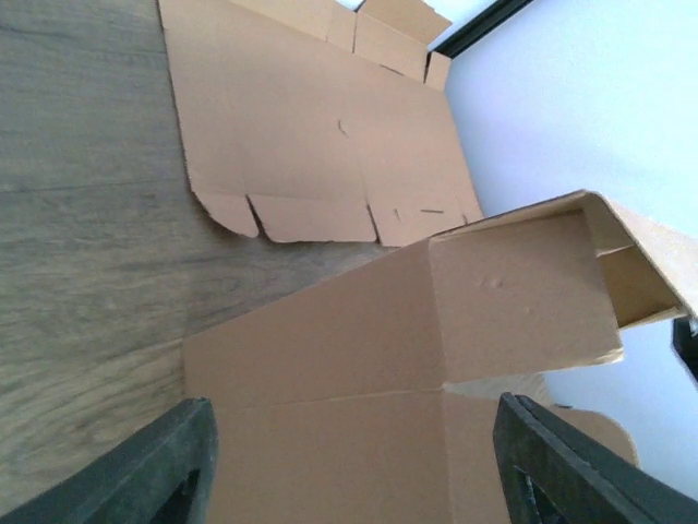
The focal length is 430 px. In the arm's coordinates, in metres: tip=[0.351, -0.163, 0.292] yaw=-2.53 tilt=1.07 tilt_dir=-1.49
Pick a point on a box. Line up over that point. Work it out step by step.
Box: pixel (347, 425)
Where the gripper would land: (76, 447)
Gap right in the picture ≈ 0.071 m
Gap up in the picture ≈ 0.007 m
Picture right, in the arm's axes = (cos(yaw), sin(yaw)) = (cos(-2.53), sin(-2.53)) = (-0.819, -0.574)
Picture up, in the arm's axes = (-sin(yaw), cos(yaw)) = (0.574, -0.819)
Move = gap right × picture right + gap up × picture up = 0.071 × (-0.819, -0.574) + 0.007 × (0.574, -0.819) = (-0.054, -0.046) m
New position = tip + move = (0.351, -0.163) + (-0.054, -0.046) = (0.297, -0.209) m
Length of the move = √((-0.054)² + (-0.046)²) = 0.071 m
Lined up before the move (within 0.02 m)? 0.071 ≥ 0.02, so no
